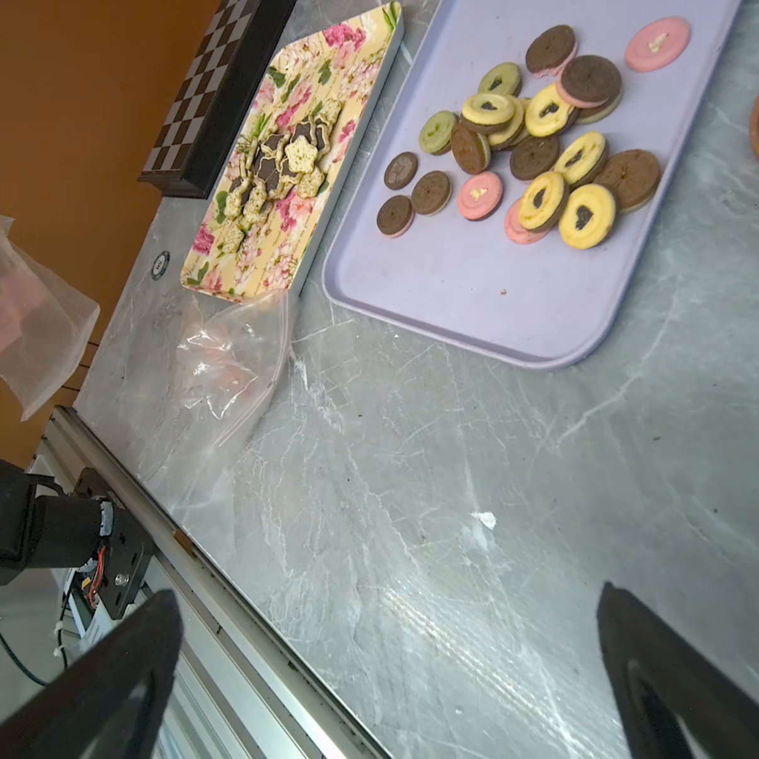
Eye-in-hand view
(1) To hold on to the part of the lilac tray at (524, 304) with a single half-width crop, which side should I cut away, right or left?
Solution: left
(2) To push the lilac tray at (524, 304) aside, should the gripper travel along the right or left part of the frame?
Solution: right
